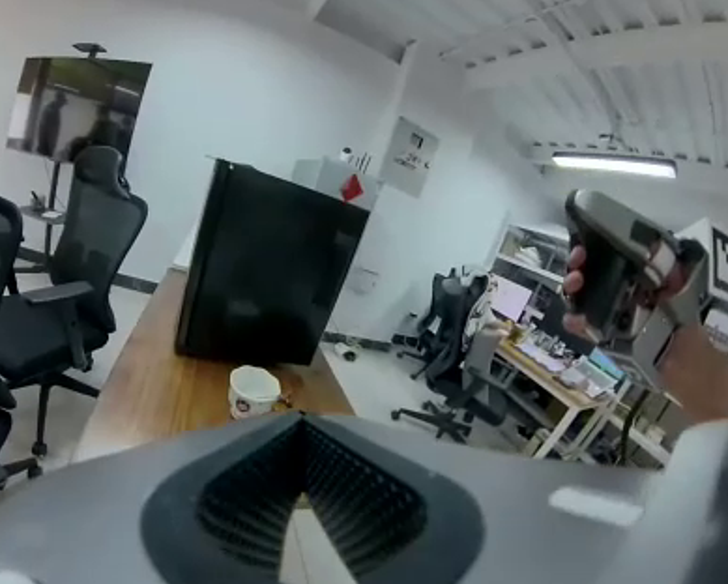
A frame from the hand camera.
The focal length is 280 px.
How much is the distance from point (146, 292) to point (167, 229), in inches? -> Straight-line distance, point (146, 292) to point (167, 229): 23.0 in.
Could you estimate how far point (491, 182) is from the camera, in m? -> The range from the camera to point (491, 182) is 2.984 m.
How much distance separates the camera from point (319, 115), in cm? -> Relative to the camera, point (319, 115) sits at a depth of 202.4 cm.
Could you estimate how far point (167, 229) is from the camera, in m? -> The distance from the camera to point (167, 229) is 1.786 m.
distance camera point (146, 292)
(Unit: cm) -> From the viewpoint of this photo, point (146, 292) is 187.2 cm away.
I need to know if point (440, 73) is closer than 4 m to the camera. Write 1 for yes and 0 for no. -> 1
